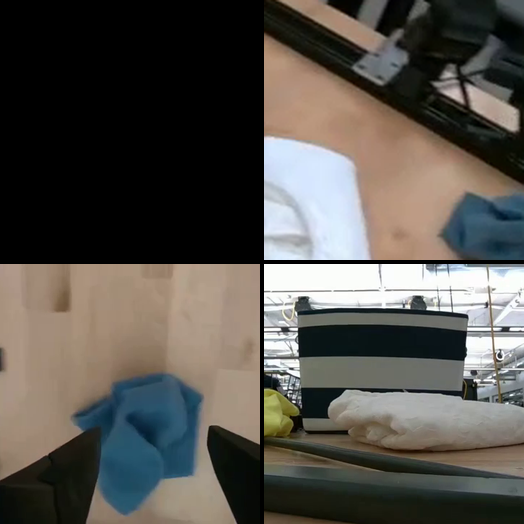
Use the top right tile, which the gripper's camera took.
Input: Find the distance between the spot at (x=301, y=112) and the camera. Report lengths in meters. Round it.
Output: 0.70 meters.
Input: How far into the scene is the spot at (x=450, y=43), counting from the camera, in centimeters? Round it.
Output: 77 centimeters.
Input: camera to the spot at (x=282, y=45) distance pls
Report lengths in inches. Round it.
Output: 32 inches.
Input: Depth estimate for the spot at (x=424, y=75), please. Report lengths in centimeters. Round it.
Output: 79 centimeters.
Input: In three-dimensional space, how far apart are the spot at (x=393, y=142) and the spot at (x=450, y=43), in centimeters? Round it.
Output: 15 centimeters.
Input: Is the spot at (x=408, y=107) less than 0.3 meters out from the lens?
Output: No.
